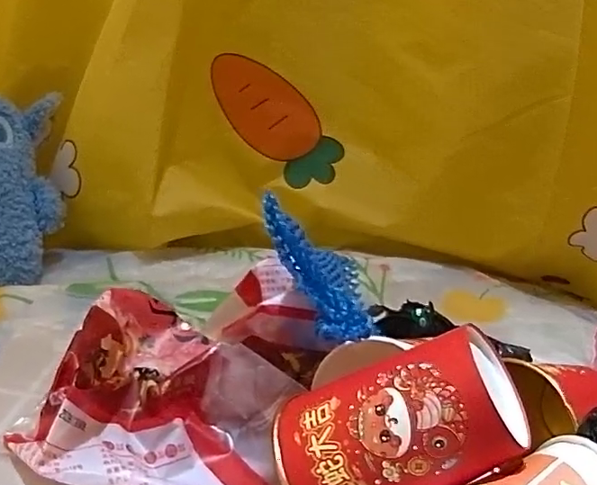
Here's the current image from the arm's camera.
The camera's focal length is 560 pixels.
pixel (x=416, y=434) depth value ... 0.174 m
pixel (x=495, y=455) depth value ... 0.171 m
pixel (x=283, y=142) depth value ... 0.568 m
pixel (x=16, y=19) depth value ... 0.464 m
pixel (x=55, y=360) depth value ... 0.322 m
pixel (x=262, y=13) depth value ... 0.524 m
